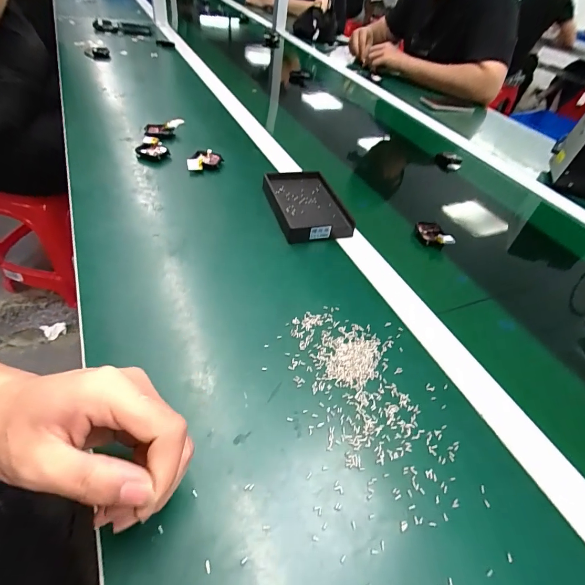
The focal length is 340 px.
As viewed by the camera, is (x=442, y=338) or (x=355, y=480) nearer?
(x=355, y=480)

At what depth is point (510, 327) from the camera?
38.9cm

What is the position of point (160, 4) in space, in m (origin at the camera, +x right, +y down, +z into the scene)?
(-0.376, -0.822, 0.988)

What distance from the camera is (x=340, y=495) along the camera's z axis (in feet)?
0.791

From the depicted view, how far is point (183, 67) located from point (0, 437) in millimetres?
948

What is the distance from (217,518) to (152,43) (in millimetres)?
1161

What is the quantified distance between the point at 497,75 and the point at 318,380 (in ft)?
3.527

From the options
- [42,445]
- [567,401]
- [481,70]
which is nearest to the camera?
[42,445]

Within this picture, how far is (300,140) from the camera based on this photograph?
2.709ft

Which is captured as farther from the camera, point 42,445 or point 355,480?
point 355,480

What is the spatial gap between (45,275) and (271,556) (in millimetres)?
1193

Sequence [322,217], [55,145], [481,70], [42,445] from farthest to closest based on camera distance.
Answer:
[481,70]
[55,145]
[322,217]
[42,445]

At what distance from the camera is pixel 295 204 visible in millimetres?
474

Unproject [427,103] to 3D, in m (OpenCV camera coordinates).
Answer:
(0.374, -0.522, 0.957)

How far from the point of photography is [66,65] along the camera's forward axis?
2.848 feet

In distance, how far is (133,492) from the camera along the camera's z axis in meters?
0.156

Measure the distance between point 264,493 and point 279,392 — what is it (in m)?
0.077

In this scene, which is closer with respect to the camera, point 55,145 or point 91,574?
point 91,574

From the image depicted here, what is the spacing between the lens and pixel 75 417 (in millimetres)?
165

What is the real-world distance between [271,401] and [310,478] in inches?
2.53

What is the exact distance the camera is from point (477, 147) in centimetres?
104.3

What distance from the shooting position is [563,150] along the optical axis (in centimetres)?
67.1

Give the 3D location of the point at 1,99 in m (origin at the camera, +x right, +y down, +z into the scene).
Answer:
(-0.632, -0.418, 0.746)
